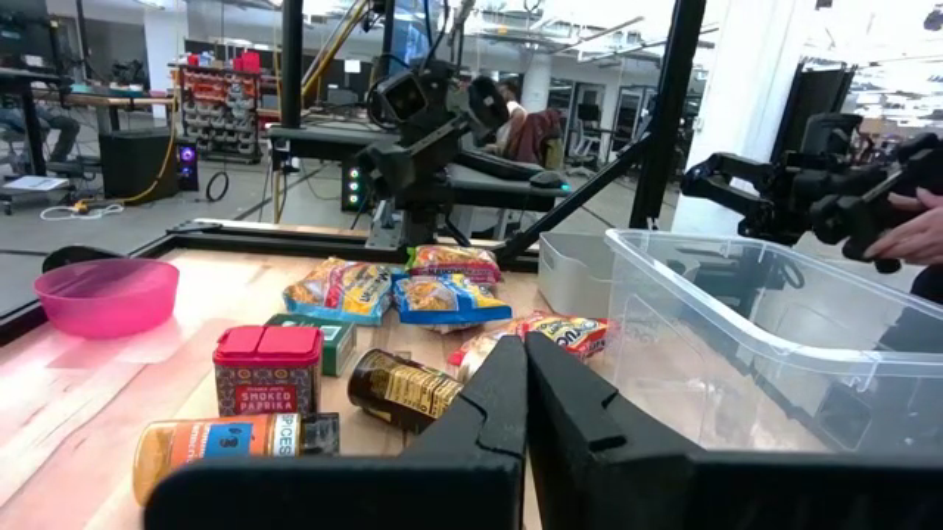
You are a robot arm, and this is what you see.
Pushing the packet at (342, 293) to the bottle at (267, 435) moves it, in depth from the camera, closer
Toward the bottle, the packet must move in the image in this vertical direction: down.
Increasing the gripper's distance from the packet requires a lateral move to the right.
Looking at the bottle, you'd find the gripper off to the right in this shot.
